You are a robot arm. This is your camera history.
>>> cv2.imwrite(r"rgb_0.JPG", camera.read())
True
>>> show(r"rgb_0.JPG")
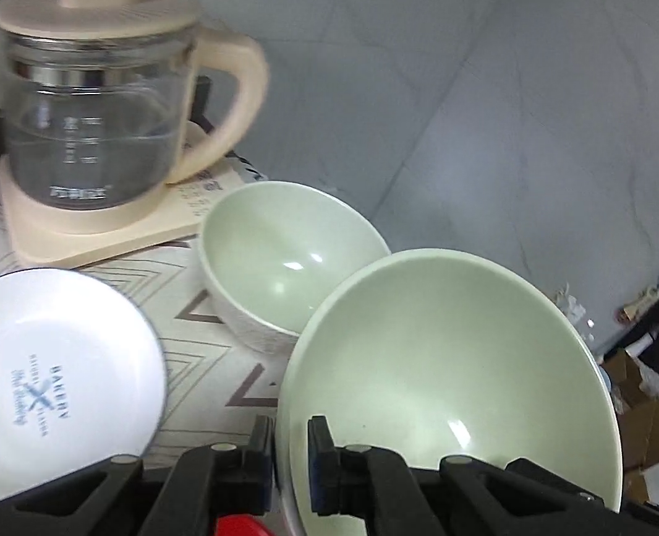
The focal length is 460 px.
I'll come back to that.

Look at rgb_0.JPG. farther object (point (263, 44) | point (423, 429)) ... point (263, 44)
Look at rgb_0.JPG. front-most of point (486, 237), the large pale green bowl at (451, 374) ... large pale green bowl at (451, 374)
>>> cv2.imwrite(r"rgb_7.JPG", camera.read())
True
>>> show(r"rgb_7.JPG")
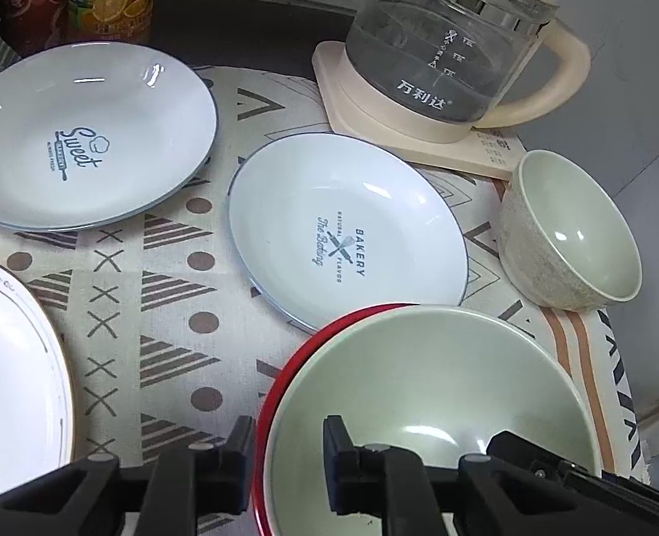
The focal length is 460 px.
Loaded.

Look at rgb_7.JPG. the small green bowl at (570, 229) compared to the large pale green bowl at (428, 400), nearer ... large pale green bowl
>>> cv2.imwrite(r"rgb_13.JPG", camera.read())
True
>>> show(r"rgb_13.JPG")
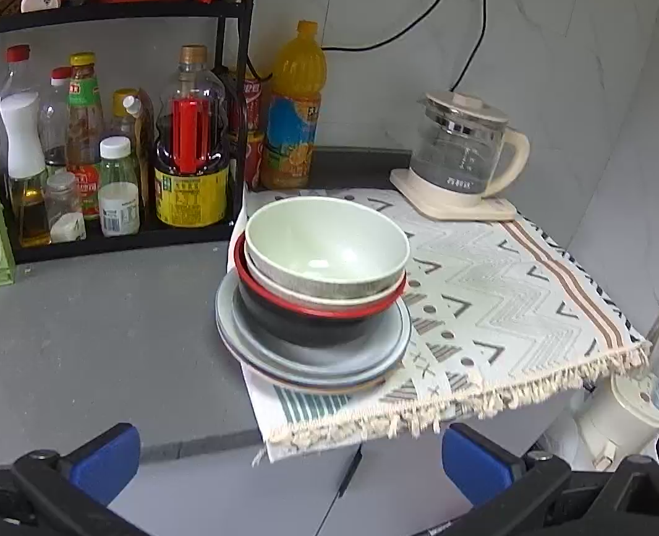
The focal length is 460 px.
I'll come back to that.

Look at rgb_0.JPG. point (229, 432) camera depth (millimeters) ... 291
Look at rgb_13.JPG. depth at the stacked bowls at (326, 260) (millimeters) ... 485
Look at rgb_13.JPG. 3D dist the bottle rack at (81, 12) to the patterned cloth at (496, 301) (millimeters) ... 632
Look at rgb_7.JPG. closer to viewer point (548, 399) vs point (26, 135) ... point (548, 399)
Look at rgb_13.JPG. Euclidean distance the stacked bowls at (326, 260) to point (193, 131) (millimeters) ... 219
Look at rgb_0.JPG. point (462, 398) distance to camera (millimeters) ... 211
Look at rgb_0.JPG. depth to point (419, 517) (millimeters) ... 69
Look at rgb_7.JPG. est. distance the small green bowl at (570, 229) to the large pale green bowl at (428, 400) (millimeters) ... 285
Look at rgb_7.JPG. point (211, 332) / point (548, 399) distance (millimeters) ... 188
